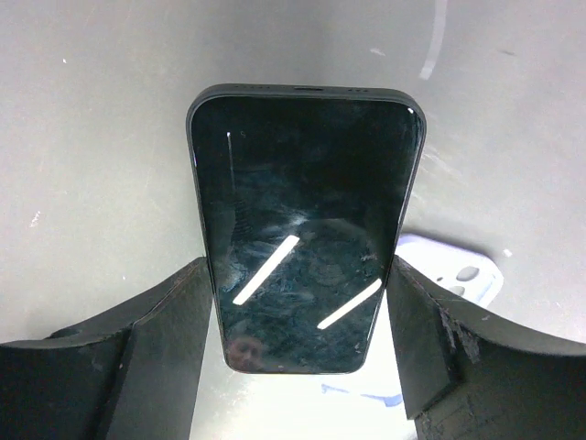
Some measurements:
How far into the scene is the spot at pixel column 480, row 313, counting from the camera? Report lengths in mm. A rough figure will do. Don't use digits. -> Eighty-eight millimetres
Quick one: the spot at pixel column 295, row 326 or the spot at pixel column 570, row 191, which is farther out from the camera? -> The spot at pixel column 570, row 191
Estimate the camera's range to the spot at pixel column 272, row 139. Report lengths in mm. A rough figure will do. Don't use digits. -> One hundred seven millimetres
